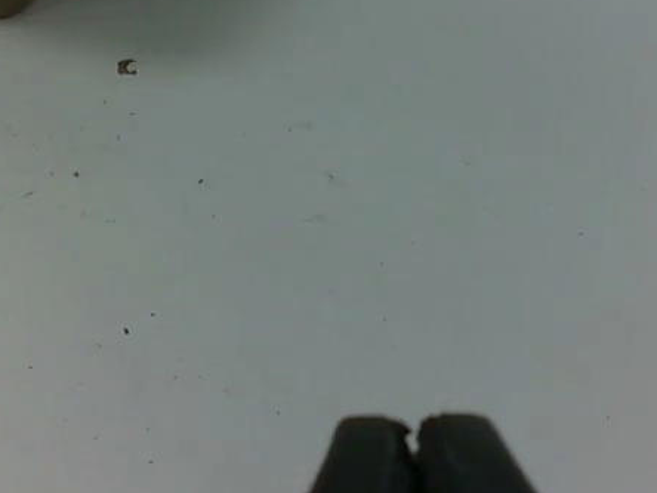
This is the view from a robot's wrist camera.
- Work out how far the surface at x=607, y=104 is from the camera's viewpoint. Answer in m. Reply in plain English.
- The range from the camera to the surface at x=607, y=104 is 0.562m.
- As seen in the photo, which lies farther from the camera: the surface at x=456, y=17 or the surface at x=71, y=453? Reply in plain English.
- Depth comparison of the surface at x=456, y=17 and the surface at x=71, y=453: the farther is the surface at x=456, y=17.
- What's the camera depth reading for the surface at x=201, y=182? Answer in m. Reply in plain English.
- The estimated depth of the surface at x=201, y=182 from the camera is 0.512m.
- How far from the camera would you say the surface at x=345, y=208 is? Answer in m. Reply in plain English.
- The z-distance from the camera to the surface at x=345, y=208 is 0.509m.
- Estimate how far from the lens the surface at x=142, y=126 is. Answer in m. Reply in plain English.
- The surface at x=142, y=126 sits 0.530m from the camera.
